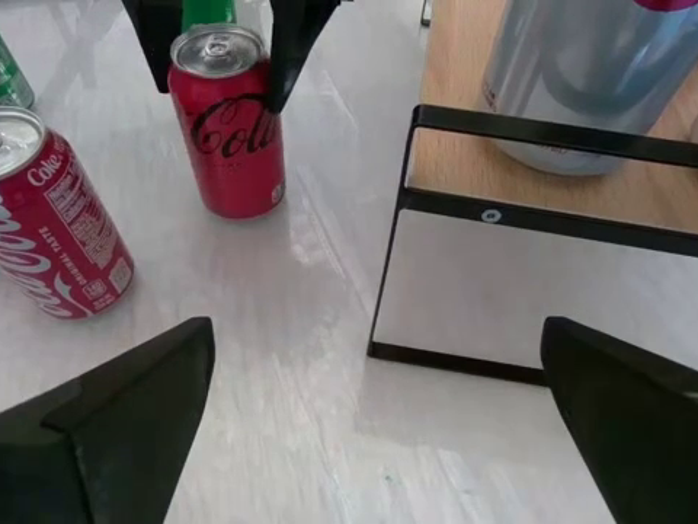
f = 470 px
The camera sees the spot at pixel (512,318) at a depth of 239mm.
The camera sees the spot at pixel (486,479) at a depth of 257mm.
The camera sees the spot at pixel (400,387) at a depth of 285mm.
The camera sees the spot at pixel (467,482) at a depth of 256mm.
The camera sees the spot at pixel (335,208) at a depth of 365mm.
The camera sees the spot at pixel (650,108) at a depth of 155mm.
